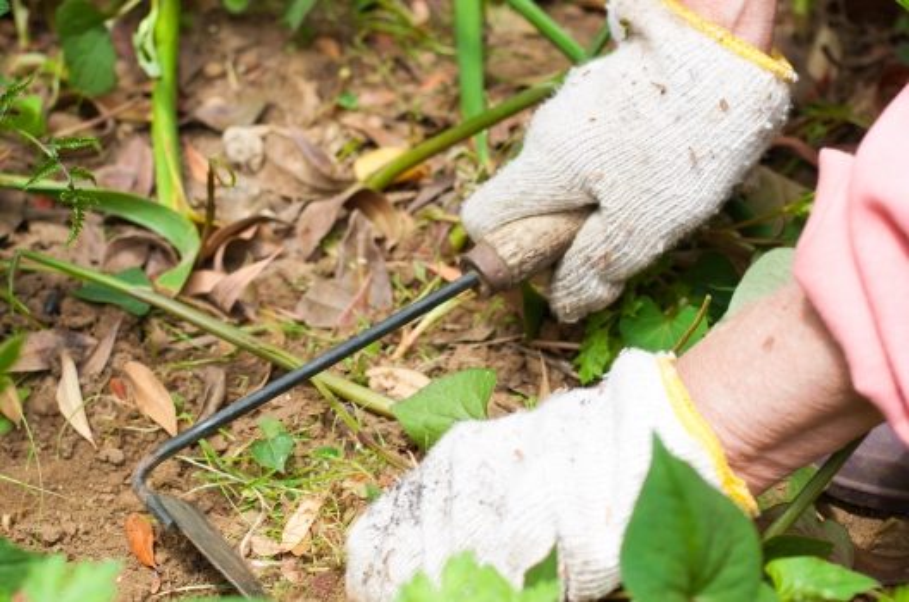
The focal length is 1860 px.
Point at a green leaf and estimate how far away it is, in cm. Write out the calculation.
Position in the image: (143, 219)
Endpoints: (11, 179), (197, 255)
Apparent span = sqrt((197 - 11)**2 + (255 - 179)**2) = 201 px
Real span ~ 10.9 cm
Distance = focal length * real span / apparent span = 1860 * 10.9 / 201 = 100.9 cm
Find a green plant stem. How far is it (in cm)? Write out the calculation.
Position in the image: (221, 331)
Endpoints: (21, 251), (389, 406)
Apparent span = sqrt((389 - 21)**2 + (406 - 251)**2) = 399 px
Real span ~ 20.2 cm
Distance = focal length * real span / apparent span = 1860 * 20.2 / 399 = 94.2 cm
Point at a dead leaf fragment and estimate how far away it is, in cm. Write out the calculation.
Position in the image: (73, 398)
Endpoints: (61, 351), (92, 446)
Apparent span = sqrt((92 - 61)**2 + (446 - 351)**2) = 100 px
Real span ~ 5.0 cm
Distance = focal length * real span / apparent span = 1860 * 5.0 / 100 = 93.0 cm
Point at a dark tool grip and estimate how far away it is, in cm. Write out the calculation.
Position in the image: (524, 248)
Endpoints: (470, 269), (589, 214)
Apparent span = sqrt((589 - 470)**2 + (269 - 214)**2) = 131 px
Real span ~ 6.4 cm
Distance = focal length * real span / apparent span = 1860 * 6.4 / 131 = 90.9 cm
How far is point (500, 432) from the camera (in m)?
0.820
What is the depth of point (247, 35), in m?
1.156
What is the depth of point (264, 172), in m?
1.087
